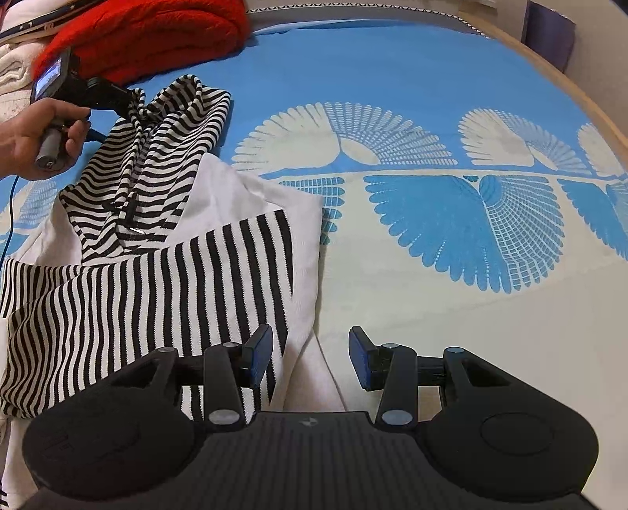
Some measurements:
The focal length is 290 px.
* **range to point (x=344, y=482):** 40 mm
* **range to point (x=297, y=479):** 41 mm
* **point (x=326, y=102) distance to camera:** 378 mm
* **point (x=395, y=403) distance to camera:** 63 mm
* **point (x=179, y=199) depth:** 277 mm
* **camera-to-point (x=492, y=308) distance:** 219 mm
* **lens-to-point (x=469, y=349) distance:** 204 mm
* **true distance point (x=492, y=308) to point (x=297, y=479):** 238 mm
